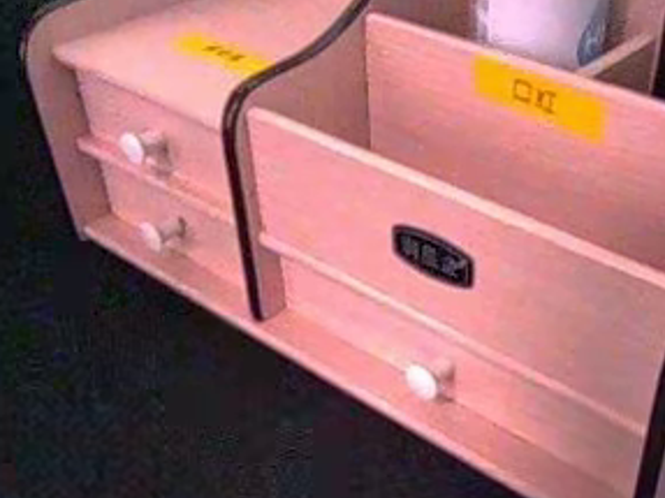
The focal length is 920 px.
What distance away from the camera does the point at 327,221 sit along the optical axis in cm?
29.7

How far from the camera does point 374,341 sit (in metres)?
0.32

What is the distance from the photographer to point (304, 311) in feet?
1.13

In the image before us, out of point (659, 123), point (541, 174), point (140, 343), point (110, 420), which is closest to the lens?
point (659, 123)

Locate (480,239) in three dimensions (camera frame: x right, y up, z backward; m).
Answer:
(0.041, 0.002, -0.250)

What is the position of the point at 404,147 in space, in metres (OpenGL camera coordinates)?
(0.027, 0.037, -0.340)

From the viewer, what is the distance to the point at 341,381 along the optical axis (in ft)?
1.04

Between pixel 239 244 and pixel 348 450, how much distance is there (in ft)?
0.27

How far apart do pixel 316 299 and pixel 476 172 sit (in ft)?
0.24

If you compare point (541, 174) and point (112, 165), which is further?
point (112, 165)

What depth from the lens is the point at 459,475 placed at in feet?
0.93

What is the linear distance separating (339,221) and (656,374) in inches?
4.45

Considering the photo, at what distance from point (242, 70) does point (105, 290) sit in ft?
0.35

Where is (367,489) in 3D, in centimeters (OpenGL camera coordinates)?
(1.1, -7.6, -28.2)

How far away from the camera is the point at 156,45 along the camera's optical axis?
370mm

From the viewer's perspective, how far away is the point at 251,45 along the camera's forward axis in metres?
0.36

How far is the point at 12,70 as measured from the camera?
571 mm

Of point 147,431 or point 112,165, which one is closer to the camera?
point 147,431

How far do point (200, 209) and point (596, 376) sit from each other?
6.75 inches

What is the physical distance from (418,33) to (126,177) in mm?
141

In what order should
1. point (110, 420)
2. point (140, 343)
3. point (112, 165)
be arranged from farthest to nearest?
point (112, 165) → point (140, 343) → point (110, 420)

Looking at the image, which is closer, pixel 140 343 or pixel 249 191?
pixel 249 191

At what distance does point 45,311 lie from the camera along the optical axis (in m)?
0.37
